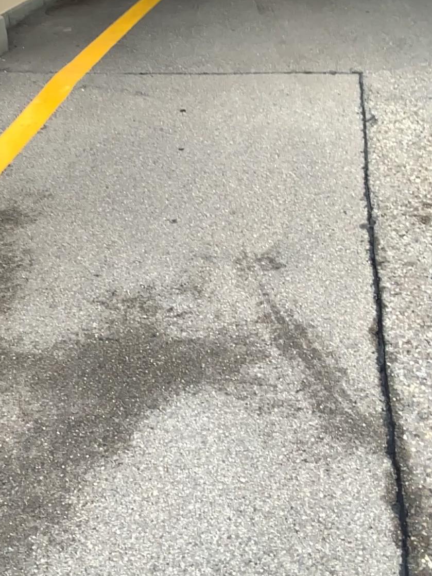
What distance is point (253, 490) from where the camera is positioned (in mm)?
1966

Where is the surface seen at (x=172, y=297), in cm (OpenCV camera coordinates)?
(-14, 3, 267)

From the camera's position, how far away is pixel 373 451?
206 cm

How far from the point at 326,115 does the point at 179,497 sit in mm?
2395

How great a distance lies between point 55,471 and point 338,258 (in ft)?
4.08

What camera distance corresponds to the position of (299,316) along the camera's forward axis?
8.33ft

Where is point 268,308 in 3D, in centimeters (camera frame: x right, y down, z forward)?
(17, 6, 259)

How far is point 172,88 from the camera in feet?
13.9

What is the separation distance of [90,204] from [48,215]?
0.57ft

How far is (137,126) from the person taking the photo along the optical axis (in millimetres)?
3850

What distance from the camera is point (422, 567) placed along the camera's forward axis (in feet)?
5.77

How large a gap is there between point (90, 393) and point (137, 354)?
20 centimetres

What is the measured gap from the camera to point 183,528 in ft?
6.16

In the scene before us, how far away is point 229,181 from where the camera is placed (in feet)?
11.0

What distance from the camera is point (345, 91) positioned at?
4095 mm

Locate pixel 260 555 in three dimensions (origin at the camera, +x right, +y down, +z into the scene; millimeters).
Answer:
(97, 582, 1807)
